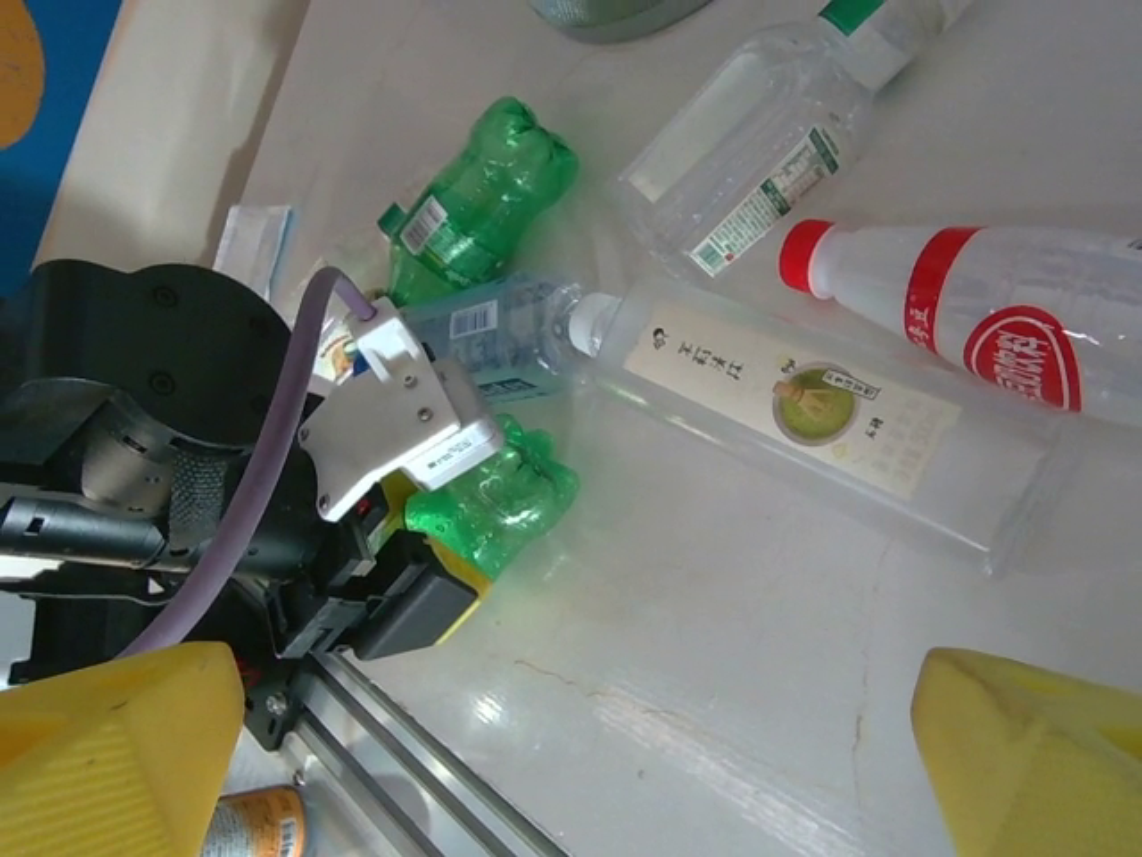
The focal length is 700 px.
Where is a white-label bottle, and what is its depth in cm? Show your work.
Position in the image: (778, 120)
Edge pixels: (737, 51), (848, 162)
Apparent span = √((848 − 737)² + (162 − 51)²) = 157 px
Actual span ≈ 6.7 cm
Depth = focal length × actual span / apparent span = 700 × 6.7 / 157 = 29.9 cm
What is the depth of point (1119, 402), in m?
0.201
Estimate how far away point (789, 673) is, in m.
0.281
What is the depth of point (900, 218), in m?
0.292
